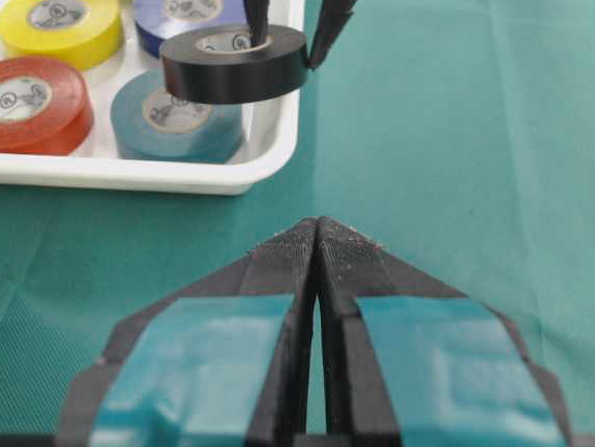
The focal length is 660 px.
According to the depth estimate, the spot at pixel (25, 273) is 300 mm from the camera.
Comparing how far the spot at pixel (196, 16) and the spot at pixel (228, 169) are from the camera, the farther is the spot at pixel (196, 16).
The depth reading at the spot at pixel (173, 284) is 299 mm.
